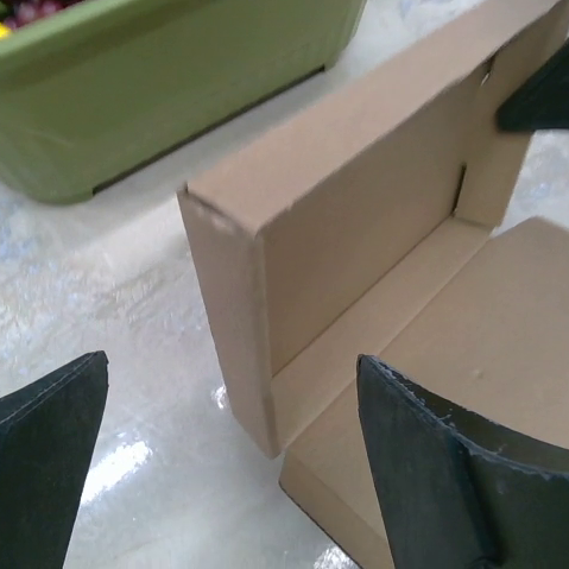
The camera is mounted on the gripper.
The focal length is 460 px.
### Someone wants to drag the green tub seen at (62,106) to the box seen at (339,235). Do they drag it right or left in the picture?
right

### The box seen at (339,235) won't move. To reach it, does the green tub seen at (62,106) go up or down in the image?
down

